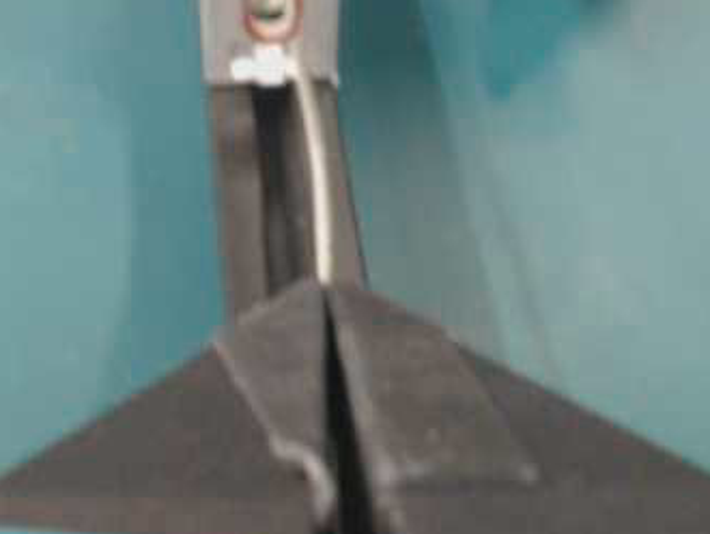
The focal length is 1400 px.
- Does pixel (564, 431) lie farther from the camera than pixel (143, 265)? Yes or no?
- no
- Which would the camera see as farther away: pixel (500, 48) or pixel (317, 121)? Tell me briefly.
- Pixel (500, 48), by depth.
- Along the viewing direction, how far away is pixel (642, 390)? Tell me briefly.
- 0.229 m, roughly.
- how far is it pixel (69, 128) to pixel (564, 431)
Tell me briefly.
- About 0.176 m.
- What's the straight distance from pixel (642, 390) over to pixel (500, 48)? Tell me briefly.
- Looks like 0.084 m.
